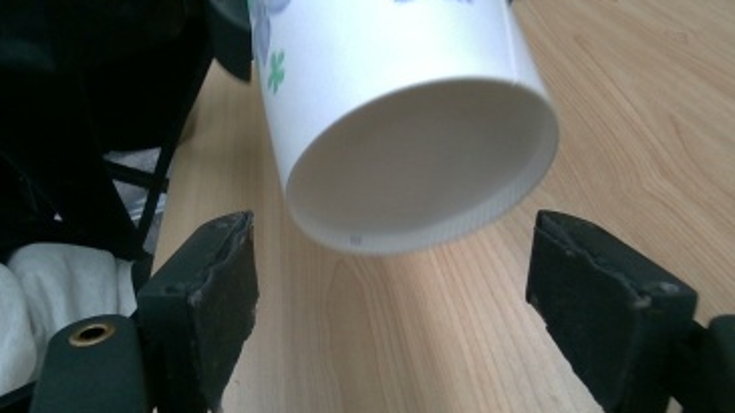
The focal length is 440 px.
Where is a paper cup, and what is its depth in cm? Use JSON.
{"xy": [413, 121], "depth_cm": 7.7}
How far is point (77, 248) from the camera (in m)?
0.362
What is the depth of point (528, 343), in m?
0.204
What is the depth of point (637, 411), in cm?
7.1
